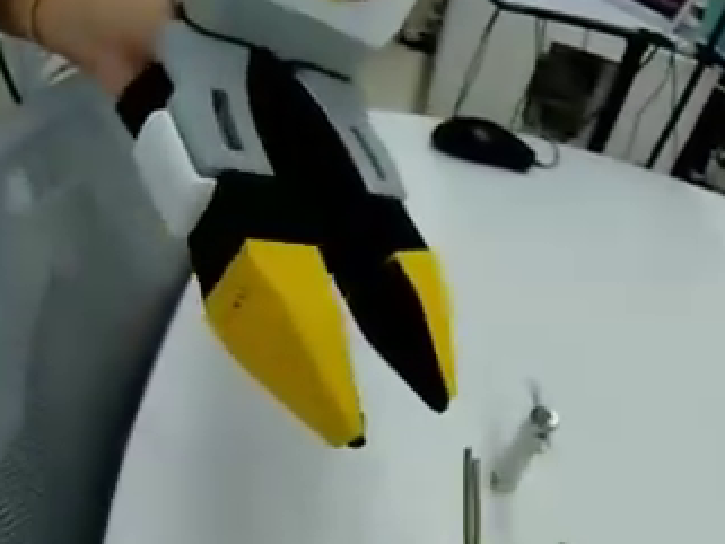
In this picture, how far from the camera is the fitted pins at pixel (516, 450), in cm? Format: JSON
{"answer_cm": 19.8}

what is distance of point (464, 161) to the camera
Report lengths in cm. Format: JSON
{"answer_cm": 47.5}

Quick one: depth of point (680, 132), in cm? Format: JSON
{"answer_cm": 174.4}

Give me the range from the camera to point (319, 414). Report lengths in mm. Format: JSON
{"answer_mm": 101}

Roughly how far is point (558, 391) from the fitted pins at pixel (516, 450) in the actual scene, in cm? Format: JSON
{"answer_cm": 8.8}

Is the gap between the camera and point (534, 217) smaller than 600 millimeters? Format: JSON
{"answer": true}

